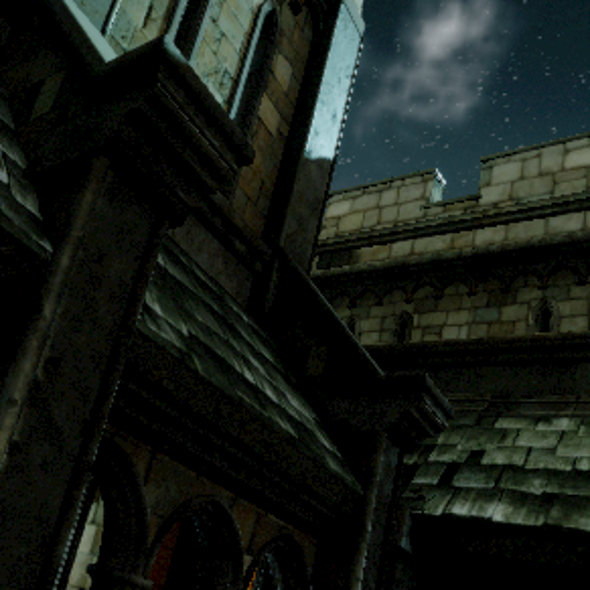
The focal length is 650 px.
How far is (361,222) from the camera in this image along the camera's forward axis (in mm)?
13387

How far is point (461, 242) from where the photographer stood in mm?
12013

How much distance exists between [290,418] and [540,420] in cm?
280

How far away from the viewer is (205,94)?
298 cm

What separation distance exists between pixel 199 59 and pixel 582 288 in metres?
7.18

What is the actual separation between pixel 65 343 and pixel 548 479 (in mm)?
4163

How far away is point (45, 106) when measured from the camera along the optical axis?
11.3ft

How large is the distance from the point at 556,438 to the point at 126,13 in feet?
16.4

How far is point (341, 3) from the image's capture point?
8263 millimetres

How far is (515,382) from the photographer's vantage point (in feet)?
22.9

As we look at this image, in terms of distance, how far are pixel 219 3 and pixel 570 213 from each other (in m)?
7.01

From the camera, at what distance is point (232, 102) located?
6.55 m

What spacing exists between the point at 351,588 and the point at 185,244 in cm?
312

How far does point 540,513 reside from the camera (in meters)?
4.86

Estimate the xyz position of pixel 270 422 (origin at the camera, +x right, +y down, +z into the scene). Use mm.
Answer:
(-159, 788, 3911)

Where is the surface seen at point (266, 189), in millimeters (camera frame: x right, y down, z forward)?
(-344, -1040, 7006)

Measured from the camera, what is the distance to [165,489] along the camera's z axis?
345 cm

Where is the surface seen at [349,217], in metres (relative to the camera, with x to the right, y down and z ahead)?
(0.97, -1.42, 13.62)
